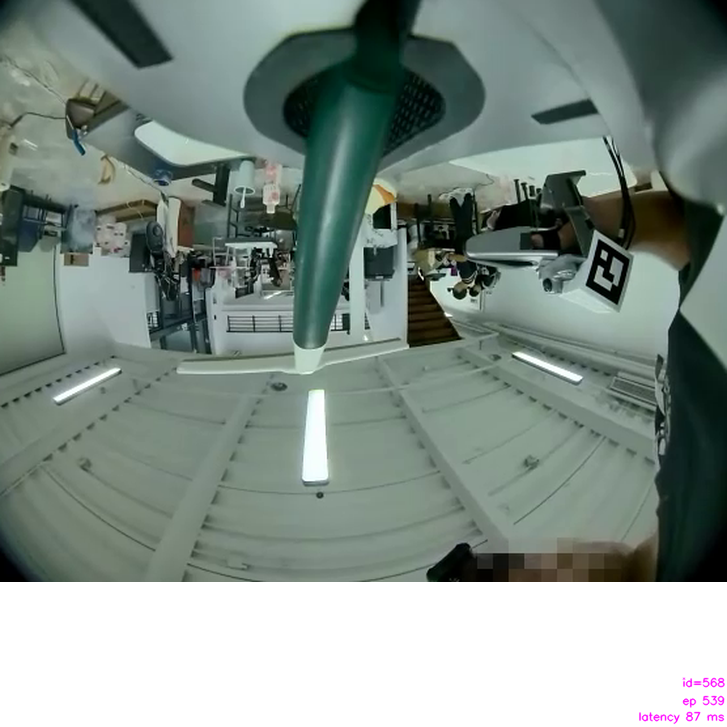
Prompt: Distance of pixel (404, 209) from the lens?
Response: It's 3.23 meters away.

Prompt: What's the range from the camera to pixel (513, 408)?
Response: 1.97 meters from the camera.

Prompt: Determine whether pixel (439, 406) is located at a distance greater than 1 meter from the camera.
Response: Yep

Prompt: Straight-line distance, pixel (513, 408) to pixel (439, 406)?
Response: That's roughly 0.95 meters.

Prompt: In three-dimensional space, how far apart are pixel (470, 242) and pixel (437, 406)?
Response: ~2.71 meters

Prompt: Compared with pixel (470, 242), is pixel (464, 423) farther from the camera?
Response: Yep

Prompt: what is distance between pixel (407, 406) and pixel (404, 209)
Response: Just about 2.97 meters.

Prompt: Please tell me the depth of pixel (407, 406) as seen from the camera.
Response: Roughly 2.12 meters.

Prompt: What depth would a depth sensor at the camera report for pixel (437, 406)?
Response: 2.29 meters, roughly.

